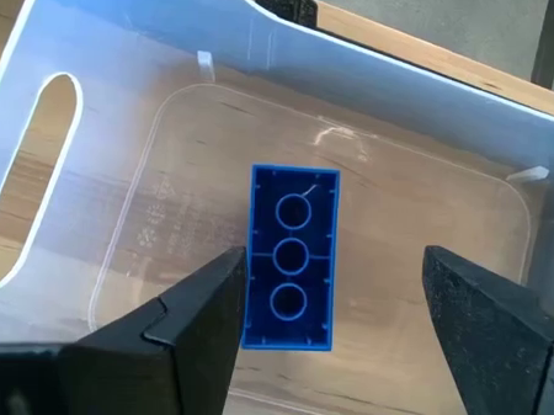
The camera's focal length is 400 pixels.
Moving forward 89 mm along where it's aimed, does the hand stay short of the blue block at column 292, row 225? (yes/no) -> No
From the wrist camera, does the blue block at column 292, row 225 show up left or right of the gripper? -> Left
